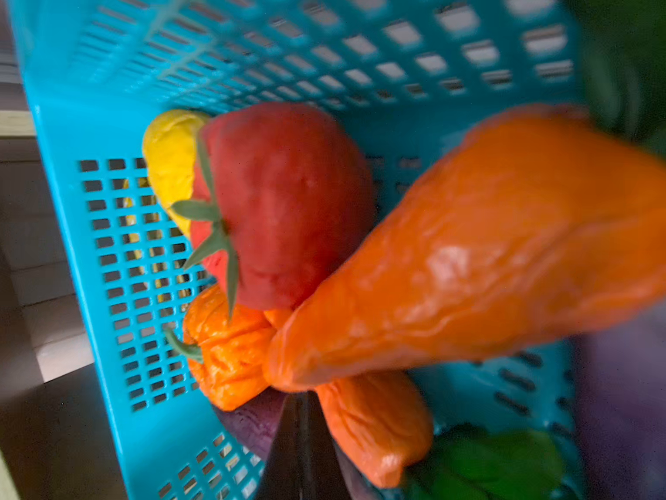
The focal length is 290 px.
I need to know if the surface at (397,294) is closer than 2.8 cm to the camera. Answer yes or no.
no
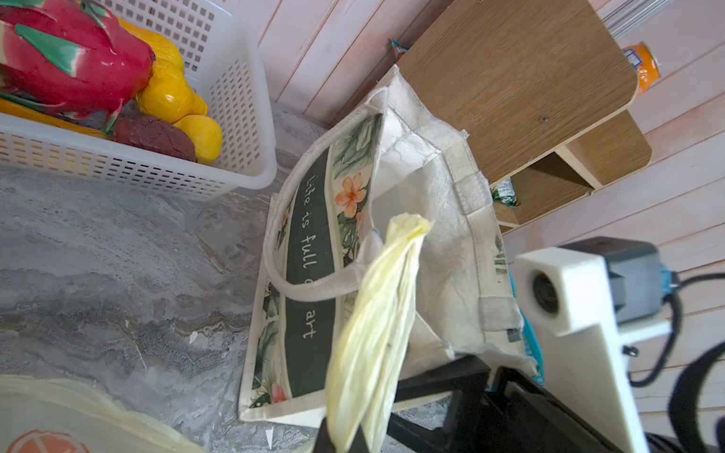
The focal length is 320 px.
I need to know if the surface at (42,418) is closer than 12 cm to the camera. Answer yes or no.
no
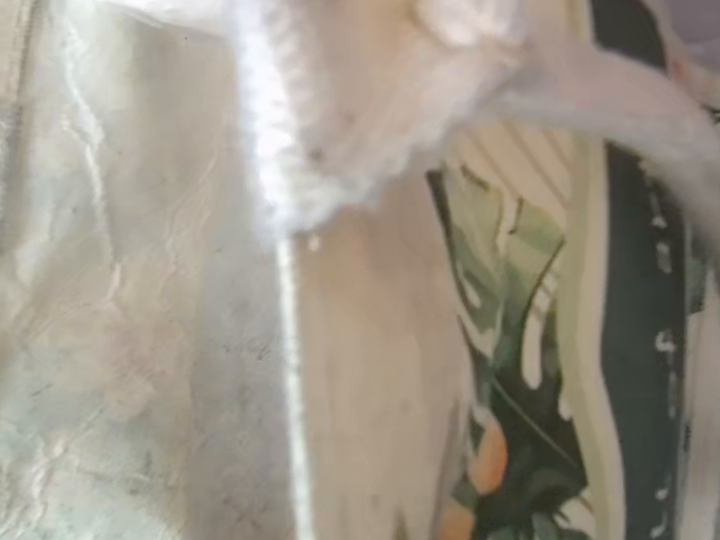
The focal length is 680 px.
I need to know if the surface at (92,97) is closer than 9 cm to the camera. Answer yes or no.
no
